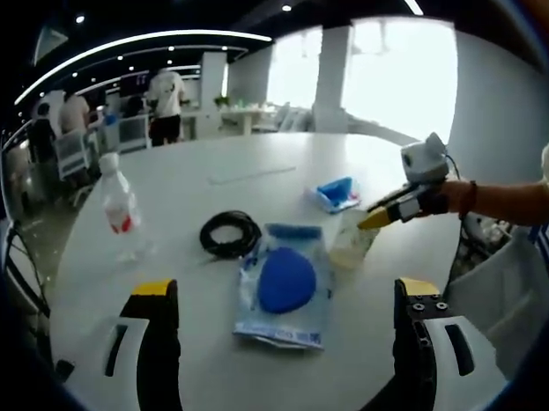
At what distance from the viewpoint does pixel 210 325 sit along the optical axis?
18.4 cm

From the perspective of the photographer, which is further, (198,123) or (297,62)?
(297,62)

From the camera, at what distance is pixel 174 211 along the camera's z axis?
376mm

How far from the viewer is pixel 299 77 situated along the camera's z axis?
3.081 meters

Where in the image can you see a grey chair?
[497, 287]

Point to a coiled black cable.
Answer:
(230, 232)

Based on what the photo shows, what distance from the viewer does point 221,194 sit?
455 millimetres

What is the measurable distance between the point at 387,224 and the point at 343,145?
0.987 metres

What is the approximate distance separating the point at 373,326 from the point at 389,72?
107.31 inches

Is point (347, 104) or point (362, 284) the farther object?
point (347, 104)

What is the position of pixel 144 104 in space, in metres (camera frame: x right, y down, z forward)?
(-2.077, -1.563, 2.083)

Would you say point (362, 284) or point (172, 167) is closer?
point (362, 284)

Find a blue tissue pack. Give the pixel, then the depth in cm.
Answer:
(338, 193), 46.2 cm

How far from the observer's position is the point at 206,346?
15.9cm

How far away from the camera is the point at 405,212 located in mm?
228

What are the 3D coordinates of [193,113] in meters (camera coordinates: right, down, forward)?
(-1.317, -1.453, 2.542)

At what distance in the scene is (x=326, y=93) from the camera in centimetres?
264.5

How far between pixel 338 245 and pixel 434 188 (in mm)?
185

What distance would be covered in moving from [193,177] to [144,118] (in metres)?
1.922

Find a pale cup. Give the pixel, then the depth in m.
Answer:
[352,245], 0.271 m

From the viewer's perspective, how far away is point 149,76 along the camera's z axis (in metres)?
1.866

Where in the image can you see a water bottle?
(118, 203)

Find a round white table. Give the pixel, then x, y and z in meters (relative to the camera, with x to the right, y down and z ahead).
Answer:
(259,177), at (-0.045, -0.084, 0.556)
